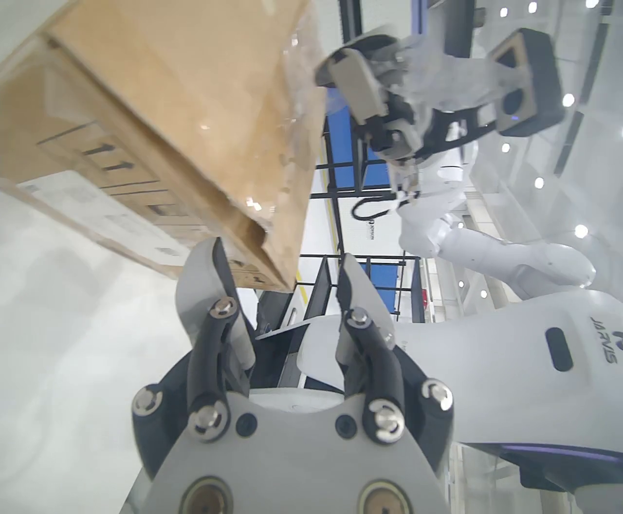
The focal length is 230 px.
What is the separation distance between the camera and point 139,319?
251 mm

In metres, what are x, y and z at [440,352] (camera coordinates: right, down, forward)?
(0.261, 0.167, 0.417)

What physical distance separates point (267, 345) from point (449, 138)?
0.771 metres

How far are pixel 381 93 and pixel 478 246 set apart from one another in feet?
1.639

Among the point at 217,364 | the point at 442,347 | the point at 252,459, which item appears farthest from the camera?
the point at 442,347

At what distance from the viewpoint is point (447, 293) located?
4.426 m

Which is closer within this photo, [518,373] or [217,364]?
[217,364]

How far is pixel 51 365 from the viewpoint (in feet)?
0.573

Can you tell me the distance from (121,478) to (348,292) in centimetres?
32.6

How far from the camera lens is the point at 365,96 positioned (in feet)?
0.522

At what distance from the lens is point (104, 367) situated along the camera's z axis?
21.6 cm

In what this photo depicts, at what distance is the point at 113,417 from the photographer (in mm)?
222

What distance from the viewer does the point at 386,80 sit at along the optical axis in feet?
0.520

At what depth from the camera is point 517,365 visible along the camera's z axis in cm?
32.5

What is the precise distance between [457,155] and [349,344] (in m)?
0.311

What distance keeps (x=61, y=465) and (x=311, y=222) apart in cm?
265.7

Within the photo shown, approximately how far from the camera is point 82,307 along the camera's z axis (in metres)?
0.198

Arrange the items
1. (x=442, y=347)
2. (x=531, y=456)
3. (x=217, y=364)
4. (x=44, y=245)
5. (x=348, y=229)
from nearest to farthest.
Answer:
(x=217, y=364) → (x=44, y=245) → (x=531, y=456) → (x=442, y=347) → (x=348, y=229)

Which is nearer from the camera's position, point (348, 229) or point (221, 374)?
point (221, 374)

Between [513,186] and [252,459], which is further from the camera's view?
[513,186]

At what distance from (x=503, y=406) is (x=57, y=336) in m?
0.539

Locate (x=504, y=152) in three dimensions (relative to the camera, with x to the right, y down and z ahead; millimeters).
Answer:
(3908, -2057, 4144)

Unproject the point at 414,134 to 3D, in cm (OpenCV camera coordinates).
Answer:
(9.6, -10.4, 18.6)
